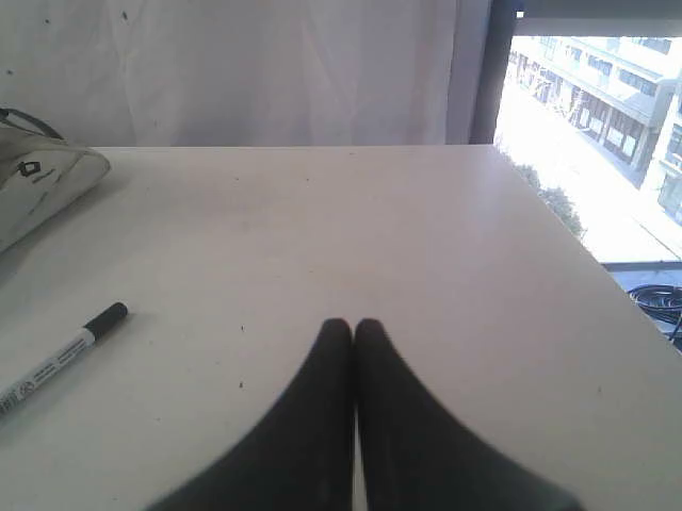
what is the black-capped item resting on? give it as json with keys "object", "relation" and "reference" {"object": "marker", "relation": "on", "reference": "table"}
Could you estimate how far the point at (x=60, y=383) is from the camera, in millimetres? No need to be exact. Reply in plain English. Its depth is about 355 mm.
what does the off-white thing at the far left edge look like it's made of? fabric, maybe canvas
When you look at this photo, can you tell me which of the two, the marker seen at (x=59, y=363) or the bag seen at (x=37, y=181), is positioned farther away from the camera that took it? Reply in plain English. The bag lies farther out.
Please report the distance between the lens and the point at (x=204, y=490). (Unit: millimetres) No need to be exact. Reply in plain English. It's roughly 61 mm from the lens.
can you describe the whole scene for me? a mostly empty pale table fills the view, with a black-capped marker and part of an off-white bag on the left. dark gripper fingers reach in from the bottom, and a whitish sheet-like backdrop hangs behind the table. on the right there's a bright view of a building outside, with some coiled dark cable near the edge.
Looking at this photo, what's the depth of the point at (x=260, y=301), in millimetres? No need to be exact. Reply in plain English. Close to 436 mm.
